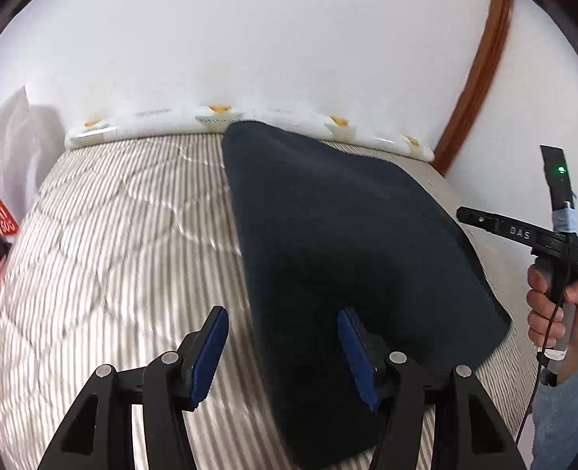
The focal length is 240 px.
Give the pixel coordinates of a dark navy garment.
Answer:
(347, 260)

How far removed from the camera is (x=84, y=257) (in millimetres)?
174

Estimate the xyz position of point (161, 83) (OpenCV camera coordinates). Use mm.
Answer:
(-223, -277, 316)

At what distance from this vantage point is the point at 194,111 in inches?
13.91

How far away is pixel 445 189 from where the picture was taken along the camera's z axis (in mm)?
496

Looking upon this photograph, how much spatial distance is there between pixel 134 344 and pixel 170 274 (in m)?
0.072

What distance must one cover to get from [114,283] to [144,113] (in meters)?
0.318

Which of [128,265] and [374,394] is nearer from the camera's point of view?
[374,394]

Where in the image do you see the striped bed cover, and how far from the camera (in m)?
(123, 253), 0.192 m

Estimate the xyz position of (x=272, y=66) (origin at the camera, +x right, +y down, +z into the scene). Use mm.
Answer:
(-28, -317, 362)

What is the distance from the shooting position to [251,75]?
1.198 feet

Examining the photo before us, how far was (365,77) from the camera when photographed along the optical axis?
16.63 inches

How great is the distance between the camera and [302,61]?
1.210 feet

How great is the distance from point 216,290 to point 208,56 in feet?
1.281

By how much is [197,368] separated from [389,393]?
65 mm

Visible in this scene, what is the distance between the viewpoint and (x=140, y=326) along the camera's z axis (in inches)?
6.02

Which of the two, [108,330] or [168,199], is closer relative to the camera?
[108,330]

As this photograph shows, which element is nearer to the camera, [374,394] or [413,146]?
[374,394]

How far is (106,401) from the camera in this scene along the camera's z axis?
41mm
